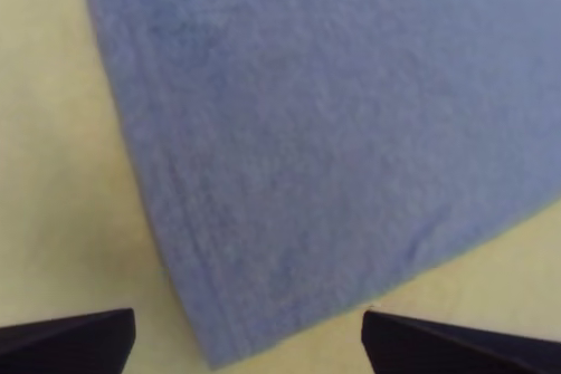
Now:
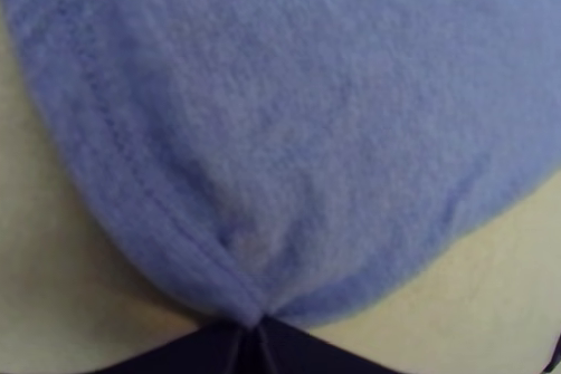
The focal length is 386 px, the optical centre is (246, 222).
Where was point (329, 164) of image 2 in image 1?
[318, 212]
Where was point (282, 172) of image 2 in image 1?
[286, 216]
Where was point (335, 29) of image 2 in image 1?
[324, 123]
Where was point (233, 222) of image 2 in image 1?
[253, 246]
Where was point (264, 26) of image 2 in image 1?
[277, 123]
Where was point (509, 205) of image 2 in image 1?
[472, 247]
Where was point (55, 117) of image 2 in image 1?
[150, 174]
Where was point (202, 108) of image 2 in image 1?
[237, 175]
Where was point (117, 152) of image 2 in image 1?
[186, 198]
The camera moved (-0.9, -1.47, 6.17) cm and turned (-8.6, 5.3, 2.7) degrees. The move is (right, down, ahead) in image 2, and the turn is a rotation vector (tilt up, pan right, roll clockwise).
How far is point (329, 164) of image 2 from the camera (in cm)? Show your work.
Match in image 1: (318, 212)
Lens distortion: small
Corrected for the turn = (318, 212) rotated by (8.6, -5.3, -2.7) degrees = (280, 151)
Disparity in x = 280 − 329 = -49 px
Pixels from centre = 280 − 246 = 34 px
Depth = (focal length × move right − pixels from centre × move ahead) / disparity = (386 × (-0.9) − 34 × 6.17) / (-49) = (-347.4 − 209.78) / (-49) = -557.18 / (-49) = 11.4 cm
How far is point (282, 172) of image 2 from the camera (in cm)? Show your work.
Match in image 1: (286, 216)
Lens distortion: small
Corrected for the turn = (286, 216) rotated by (8.6, -5.3, -2.7) degrees = (249, 157)
Disparity in x = 249 − 282 = -33 px
Pixels from centre = 249 − 246 = 3 px
Depth = (focal length × move right − pixels from centre × move ahead) / disparity = (386 × (-0.9) − 3 × 6.17) / (-33) = (-347.4 − 18.51) / (-33) = -365.91 / (-33) = 11.1 cm
